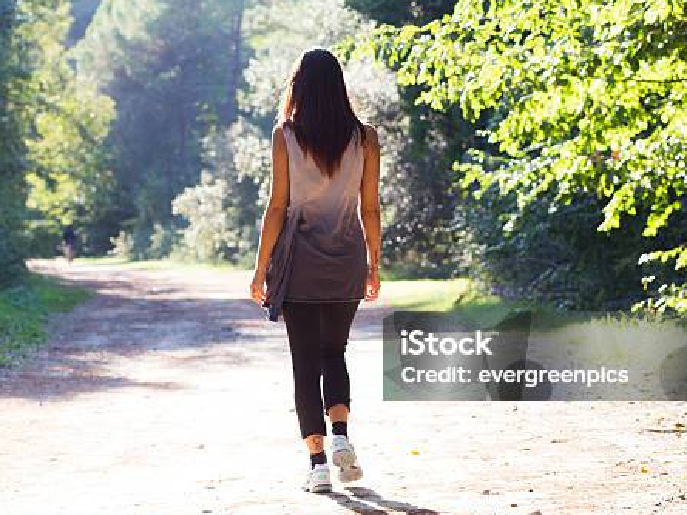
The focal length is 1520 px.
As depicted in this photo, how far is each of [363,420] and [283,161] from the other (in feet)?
13.6

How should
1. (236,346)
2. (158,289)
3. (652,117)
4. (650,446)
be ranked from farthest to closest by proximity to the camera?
(158,289), (236,346), (652,117), (650,446)

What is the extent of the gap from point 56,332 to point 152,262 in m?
48.7

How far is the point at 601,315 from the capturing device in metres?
19.3

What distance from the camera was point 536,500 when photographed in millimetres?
7266

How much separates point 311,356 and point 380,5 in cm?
2361

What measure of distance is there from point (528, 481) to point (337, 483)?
99 centimetres

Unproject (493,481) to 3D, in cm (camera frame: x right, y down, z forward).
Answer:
(78, 116, 791)

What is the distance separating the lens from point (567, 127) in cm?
1172

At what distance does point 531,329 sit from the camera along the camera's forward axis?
18016 millimetres

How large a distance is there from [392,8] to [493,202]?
8.45 metres

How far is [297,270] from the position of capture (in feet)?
24.2

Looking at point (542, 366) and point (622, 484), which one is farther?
point (542, 366)

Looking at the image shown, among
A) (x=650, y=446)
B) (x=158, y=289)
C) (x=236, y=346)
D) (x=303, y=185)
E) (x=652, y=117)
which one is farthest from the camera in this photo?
(x=158, y=289)

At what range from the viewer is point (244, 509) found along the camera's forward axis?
7139 millimetres

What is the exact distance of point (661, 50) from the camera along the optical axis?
10.3m

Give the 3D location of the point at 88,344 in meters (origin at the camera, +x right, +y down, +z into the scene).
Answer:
(-3.35, 1.15, 19.91)

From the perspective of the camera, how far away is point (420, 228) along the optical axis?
40326 mm

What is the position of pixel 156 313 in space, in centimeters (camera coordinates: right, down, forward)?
(-337, 102, 2734)

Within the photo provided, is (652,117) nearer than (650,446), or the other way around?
(650,446)

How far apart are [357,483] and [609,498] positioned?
134cm

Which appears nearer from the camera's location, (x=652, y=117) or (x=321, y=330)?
(x=321, y=330)

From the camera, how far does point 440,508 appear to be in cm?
710
